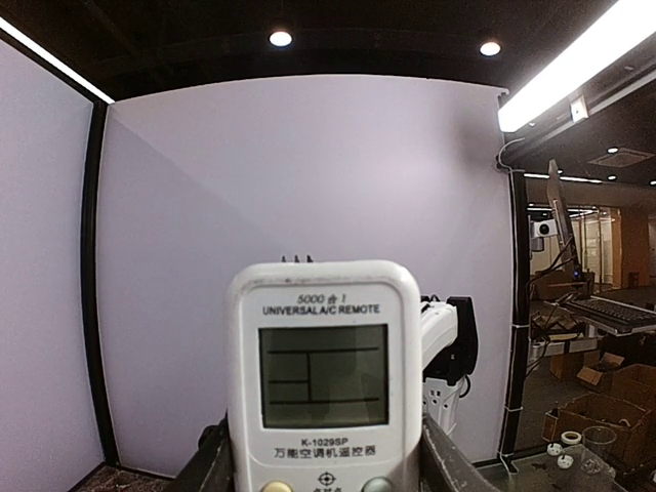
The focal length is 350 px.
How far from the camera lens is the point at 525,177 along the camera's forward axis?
72.3 cm

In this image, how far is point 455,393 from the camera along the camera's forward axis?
0.452m

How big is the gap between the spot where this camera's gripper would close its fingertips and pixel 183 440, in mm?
835

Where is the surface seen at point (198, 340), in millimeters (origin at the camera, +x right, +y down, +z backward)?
(-271, 209, -739)

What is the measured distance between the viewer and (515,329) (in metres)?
0.687

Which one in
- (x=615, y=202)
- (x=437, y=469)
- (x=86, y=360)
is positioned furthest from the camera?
(x=615, y=202)

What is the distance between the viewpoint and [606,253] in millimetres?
3728

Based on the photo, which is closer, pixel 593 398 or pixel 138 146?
pixel 138 146

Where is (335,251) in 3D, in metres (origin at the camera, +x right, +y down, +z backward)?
(0.034, 0.009, -0.728)

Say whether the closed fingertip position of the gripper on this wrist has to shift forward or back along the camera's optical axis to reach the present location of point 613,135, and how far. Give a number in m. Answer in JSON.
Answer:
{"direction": "forward", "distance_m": 0.314}

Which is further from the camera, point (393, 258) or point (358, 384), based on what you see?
point (393, 258)

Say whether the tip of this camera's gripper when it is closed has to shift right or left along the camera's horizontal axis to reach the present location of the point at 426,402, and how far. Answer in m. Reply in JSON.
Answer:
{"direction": "right", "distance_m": 0.158}

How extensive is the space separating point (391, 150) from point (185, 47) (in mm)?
2364

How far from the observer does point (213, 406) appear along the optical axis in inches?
28.77

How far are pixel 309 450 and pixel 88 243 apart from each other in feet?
2.894

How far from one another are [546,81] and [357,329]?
55.9 centimetres

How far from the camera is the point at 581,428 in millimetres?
1364

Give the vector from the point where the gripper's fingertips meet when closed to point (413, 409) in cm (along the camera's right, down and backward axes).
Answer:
(2.1, -1.4, 1.4)

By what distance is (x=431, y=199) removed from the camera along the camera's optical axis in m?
0.721

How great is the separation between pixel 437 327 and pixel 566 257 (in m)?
0.348

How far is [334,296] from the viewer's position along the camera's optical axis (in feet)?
0.272

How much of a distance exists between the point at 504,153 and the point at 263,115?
0.541 m

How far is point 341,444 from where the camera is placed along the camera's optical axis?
0.076 m

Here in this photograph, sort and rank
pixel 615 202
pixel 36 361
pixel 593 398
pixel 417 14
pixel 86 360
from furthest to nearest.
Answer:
pixel 615 202 > pixel 417 14 > pixel 593 398 > pixel 86 360 > pixel 36 361

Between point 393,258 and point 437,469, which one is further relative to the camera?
point 393,258

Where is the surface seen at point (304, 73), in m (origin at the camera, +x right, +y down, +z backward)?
(-0.127, -1.539, -2.854)

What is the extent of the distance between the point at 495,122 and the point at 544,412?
8.313 ft
